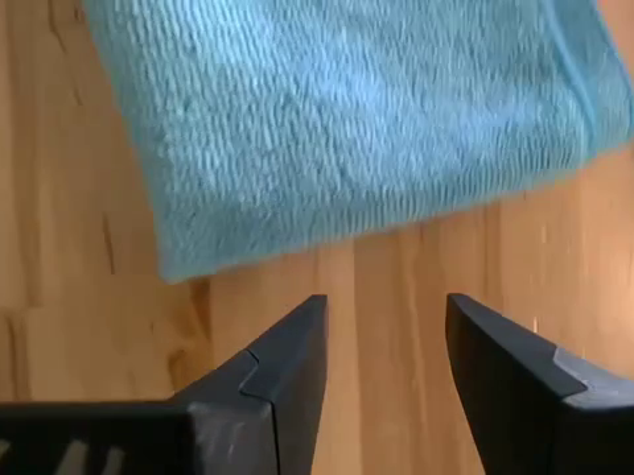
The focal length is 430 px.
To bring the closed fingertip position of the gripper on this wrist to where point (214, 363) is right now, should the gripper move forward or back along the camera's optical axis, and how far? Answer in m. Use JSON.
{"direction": "forward", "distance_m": 0.022}

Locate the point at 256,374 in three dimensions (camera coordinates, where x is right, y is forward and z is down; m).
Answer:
(-0.009, 0.066, 0.021)

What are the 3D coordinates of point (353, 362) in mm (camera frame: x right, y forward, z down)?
(12, 137, 40)

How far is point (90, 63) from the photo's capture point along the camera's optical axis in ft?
0.41

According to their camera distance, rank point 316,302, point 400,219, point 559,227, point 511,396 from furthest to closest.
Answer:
1. point 559,227
2. point 400,219
3. point 316,302
4. point 511,396

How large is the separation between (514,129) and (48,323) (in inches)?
5.65

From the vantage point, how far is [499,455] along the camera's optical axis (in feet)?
0.25

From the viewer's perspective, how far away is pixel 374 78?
121 mm

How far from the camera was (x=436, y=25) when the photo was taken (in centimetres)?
12.6

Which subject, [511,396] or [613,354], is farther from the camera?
[613,354]

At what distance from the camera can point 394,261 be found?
0.460 ft

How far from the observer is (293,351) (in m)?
0.07

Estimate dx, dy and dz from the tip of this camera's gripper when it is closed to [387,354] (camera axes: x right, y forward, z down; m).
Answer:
(0.005, 0.031, 0.019)

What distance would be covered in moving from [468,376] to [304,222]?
54 millimetres

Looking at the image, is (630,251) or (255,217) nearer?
(255,217)

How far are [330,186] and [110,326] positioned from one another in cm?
7.4

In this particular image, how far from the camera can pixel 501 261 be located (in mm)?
147

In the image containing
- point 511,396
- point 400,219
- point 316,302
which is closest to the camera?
point 511,396

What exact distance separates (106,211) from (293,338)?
77mm

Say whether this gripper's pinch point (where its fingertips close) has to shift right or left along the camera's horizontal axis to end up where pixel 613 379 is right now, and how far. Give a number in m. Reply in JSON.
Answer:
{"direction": "right", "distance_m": 0.026}

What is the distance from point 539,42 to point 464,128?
40 millimetres

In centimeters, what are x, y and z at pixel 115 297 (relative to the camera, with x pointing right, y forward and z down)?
(-5.7, 12.6, 1.7)

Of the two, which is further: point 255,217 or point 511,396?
point 255,217

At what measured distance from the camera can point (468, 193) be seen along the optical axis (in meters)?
0.12

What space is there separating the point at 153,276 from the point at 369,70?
0.09 metres

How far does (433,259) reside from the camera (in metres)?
0.14

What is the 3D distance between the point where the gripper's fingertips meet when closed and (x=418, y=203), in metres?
0.03
